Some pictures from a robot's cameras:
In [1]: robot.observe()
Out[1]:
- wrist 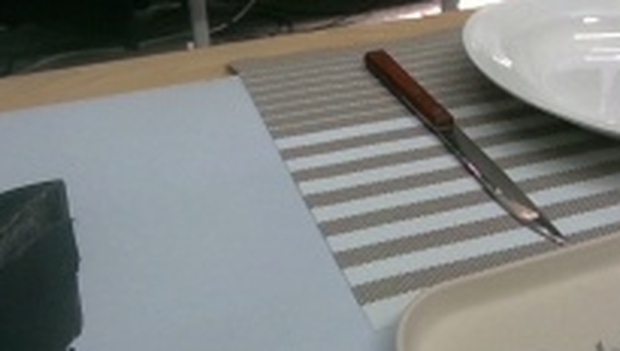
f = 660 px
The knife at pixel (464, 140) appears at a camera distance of 14.3 inches.
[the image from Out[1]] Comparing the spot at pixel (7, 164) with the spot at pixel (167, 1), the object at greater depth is the spot at pixel (167, 1).
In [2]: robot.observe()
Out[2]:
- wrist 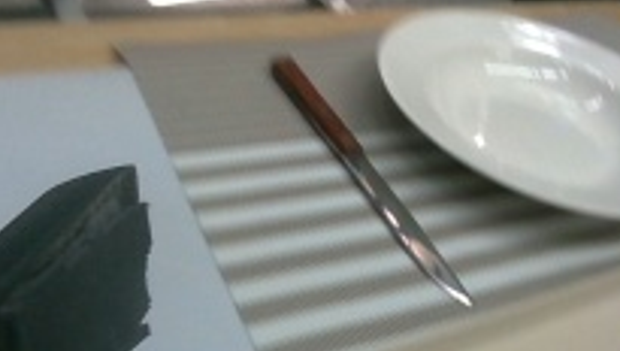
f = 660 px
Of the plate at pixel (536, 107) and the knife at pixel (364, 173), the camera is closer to the knife.
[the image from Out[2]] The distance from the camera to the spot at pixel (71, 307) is 2.9 inches.
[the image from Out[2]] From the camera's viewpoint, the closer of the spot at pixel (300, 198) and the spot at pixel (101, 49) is the spot at pixel (300, 198).
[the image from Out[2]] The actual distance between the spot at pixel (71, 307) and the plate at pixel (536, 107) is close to 16.0 inches.
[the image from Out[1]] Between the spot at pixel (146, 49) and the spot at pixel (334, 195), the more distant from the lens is the spot at pixel (146, 49).
